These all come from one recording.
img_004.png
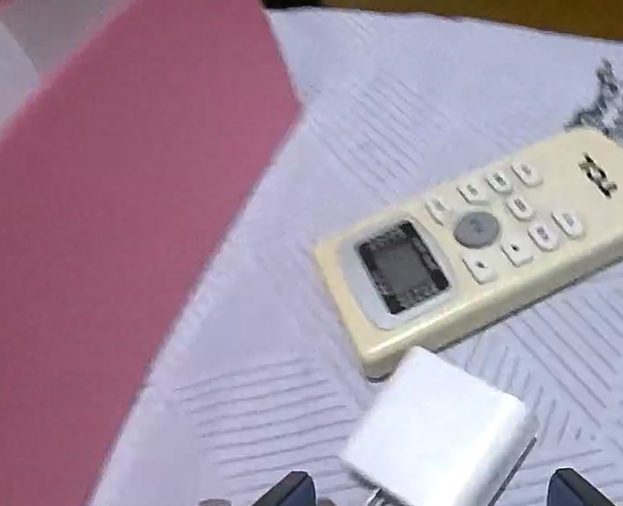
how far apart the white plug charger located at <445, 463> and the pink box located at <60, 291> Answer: 5 inches
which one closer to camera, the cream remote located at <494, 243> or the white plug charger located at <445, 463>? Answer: the white plug charger
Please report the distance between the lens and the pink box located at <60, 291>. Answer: 7 inches
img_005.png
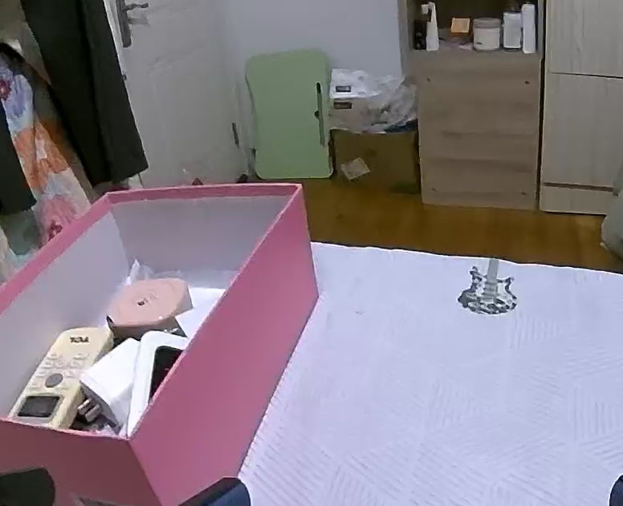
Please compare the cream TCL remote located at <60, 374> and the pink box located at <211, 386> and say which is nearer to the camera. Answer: the pink box
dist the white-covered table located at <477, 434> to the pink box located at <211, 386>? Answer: 7 inches
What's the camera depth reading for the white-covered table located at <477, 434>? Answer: 14 inches
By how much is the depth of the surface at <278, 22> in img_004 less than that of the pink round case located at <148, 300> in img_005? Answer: 6 inches
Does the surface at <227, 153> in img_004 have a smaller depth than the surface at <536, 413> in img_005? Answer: yes
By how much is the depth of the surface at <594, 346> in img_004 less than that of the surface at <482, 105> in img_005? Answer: 73 inches
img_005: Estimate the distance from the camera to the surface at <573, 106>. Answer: 74 inches
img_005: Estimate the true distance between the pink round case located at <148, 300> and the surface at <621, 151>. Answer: 74 inches
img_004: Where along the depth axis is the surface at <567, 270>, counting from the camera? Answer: 7 inches
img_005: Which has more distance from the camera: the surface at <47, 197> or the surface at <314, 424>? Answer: the surface at <47, 197>
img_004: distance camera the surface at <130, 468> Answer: 8 inches
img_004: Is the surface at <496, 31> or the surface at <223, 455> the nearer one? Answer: the surface at <223, 455>
